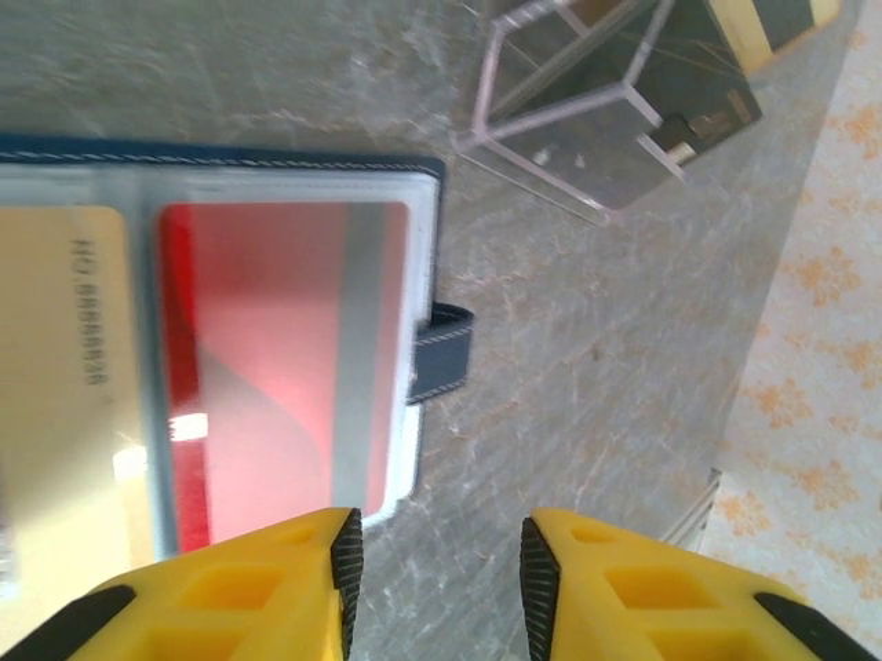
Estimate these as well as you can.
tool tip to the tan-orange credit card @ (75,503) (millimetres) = 65
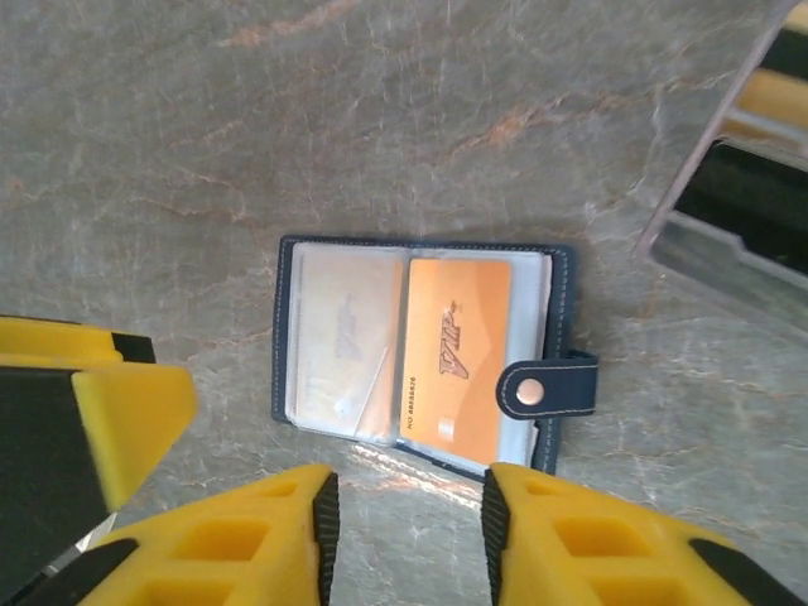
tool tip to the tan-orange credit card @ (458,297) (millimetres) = 130
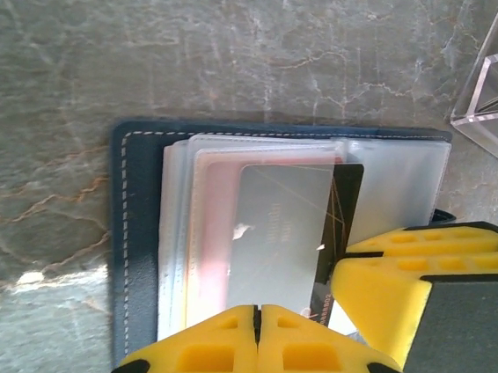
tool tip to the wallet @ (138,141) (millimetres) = 58
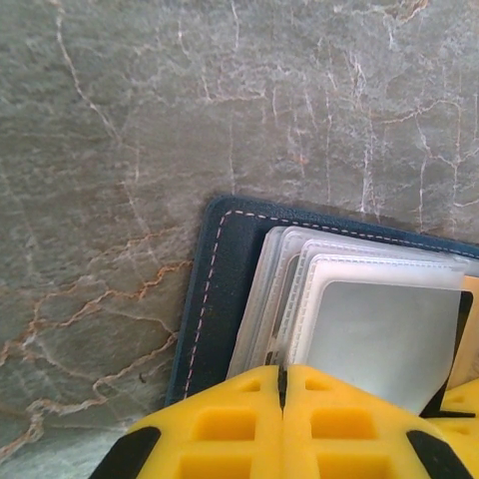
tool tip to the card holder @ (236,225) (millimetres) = 40
